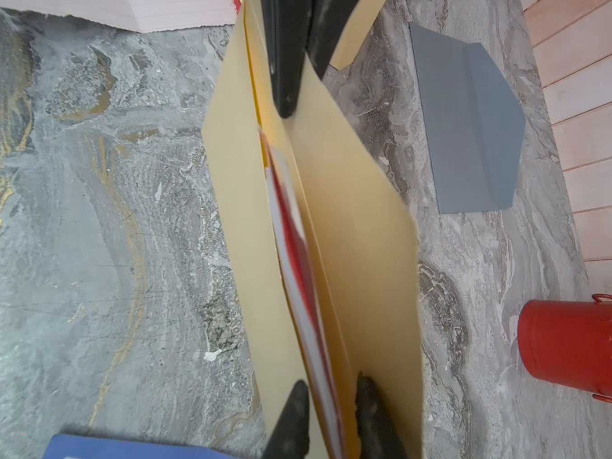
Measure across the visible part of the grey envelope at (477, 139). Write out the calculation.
Real size ≈ 22.1 cm
Opposite edges: (462, 41), (489, 210)
Size in pixels = sqrt((489 - 462)^2 + (210 - 41)^2) = 171 px
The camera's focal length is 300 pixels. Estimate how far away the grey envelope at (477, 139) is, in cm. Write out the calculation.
Distance from the camera = focal length * real size / size in pixels = 300 * 22.1 / 171 = 38.8 cm
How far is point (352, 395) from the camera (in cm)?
9.9
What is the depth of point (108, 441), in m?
0.177
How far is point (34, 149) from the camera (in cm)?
18.4
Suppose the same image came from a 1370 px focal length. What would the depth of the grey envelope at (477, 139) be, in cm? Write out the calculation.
Distance from the camera = focal length * real size / size in pixels = 1370 * 22.1 / 171 = 177.1 cm
